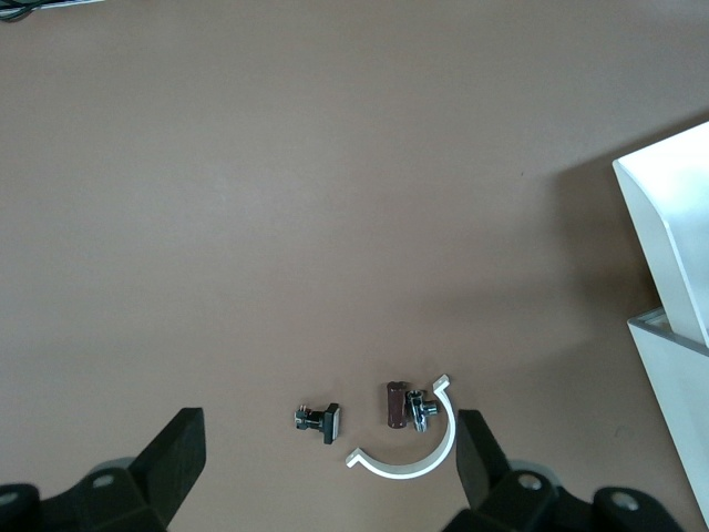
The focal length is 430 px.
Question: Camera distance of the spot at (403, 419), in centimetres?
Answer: 62.2 centimeters

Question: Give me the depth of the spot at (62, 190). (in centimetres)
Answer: 62.5 centimeters

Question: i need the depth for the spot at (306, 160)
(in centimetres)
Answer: 60.3 centimeters

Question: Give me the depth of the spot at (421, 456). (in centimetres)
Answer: 65.3 centimeters

